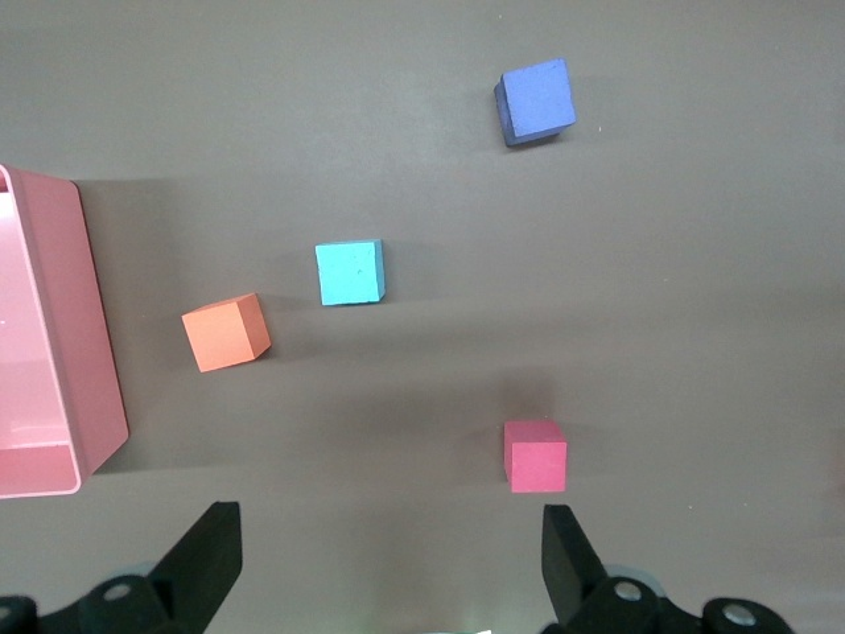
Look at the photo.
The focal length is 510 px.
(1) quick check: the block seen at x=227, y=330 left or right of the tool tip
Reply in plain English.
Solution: Going by the photo, left.
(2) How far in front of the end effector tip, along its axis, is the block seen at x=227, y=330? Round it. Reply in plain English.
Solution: Around 14in to go.
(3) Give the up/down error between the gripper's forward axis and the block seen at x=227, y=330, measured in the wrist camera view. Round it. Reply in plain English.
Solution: Shift 1in up to line up.
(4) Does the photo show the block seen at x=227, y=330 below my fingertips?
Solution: No.
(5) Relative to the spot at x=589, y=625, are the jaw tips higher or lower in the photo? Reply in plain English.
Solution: The jaw tips are higher in the photo.
